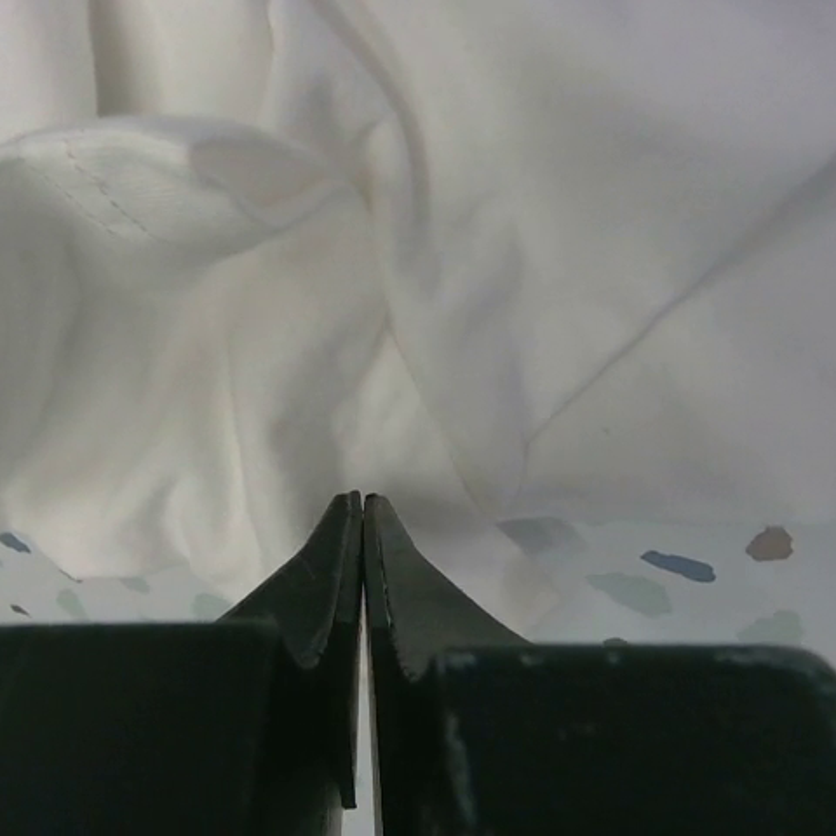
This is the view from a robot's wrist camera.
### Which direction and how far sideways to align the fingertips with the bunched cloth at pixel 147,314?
4.2 centimeters to the left

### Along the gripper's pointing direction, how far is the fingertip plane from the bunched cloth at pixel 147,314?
about 2.2 centimeters

